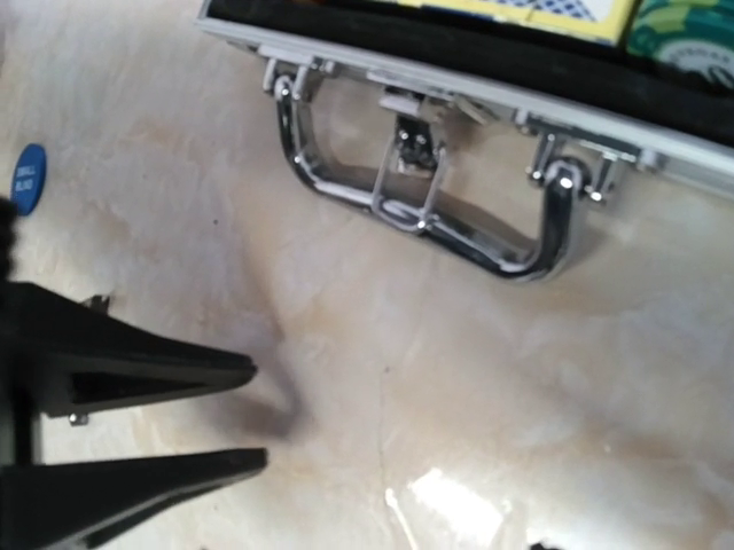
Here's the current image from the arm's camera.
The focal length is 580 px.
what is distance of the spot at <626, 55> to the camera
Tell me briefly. The depth of the spot at <626, 55> is 116 millimetres.
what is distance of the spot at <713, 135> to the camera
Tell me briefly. The depth of the spot at <713, 135> is 99 millimetres.
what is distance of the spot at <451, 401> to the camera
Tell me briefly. The depth of the spot at <451, 401> is 163 millimetres.
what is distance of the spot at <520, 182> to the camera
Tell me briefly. The depth of the spot at <520, 182> is 157 millimetres.
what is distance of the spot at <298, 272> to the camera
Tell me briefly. The depth of the spot at <298, 272> is 202 millimetres.
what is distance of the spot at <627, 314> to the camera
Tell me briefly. The depth of the spot at <627, 314> is 137 millimetres.
